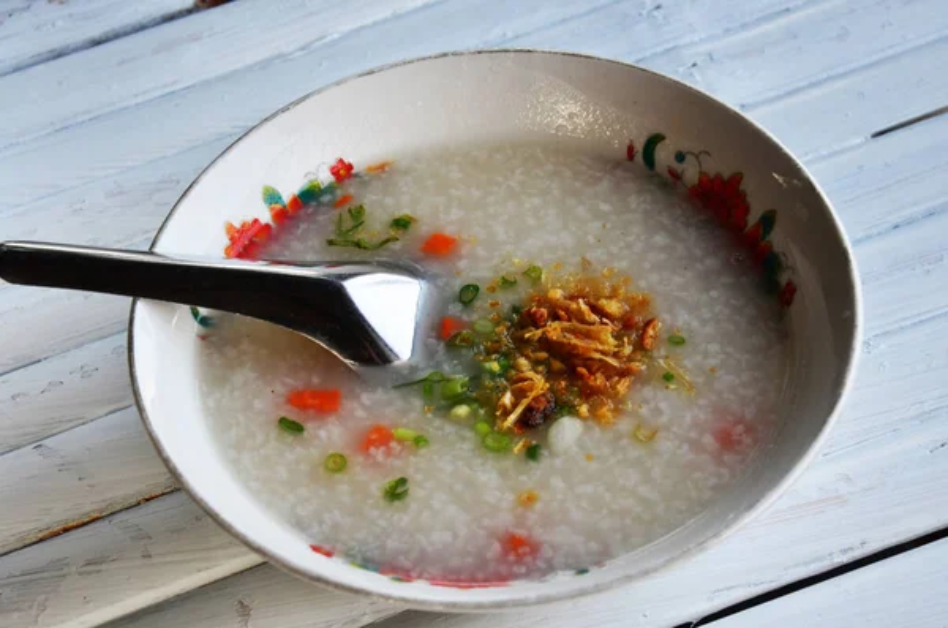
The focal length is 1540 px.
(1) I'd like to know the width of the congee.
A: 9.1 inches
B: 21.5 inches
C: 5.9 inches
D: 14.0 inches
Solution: C
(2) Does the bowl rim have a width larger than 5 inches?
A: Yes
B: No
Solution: A
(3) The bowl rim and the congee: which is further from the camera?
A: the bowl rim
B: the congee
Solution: B
